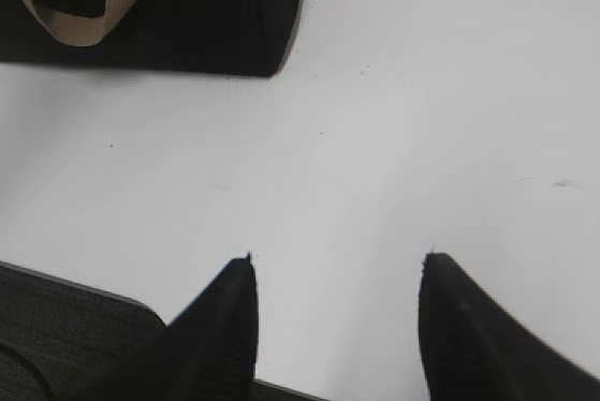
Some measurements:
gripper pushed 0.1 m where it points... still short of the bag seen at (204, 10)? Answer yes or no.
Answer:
Yes
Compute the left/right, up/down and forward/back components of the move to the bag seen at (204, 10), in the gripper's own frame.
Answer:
Left 0.088 m, up 0.034 m, forward 0.286 m
